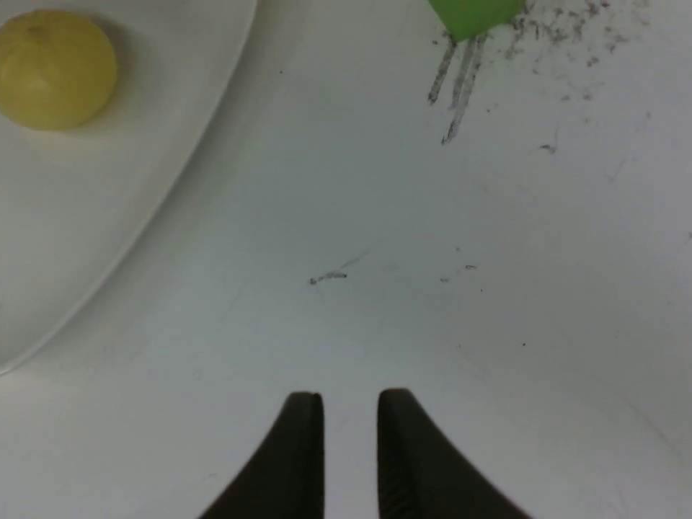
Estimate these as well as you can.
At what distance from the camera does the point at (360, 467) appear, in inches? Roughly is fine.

The point at (360, 467) lies at roughly 10 in from the camera.

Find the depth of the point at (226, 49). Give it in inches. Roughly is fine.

Judging by eye, the point at (226, 49) is 12 in from the camera.

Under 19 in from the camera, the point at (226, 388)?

yes

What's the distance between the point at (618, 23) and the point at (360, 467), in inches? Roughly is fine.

distance from the point at (618, 23) to the point at (360, 467) is roughly 9 in

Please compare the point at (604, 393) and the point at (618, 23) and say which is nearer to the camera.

Looking at the point at (604, 393) and the point at (618, 23), what sits nearer the lens is the point at (604, 393).

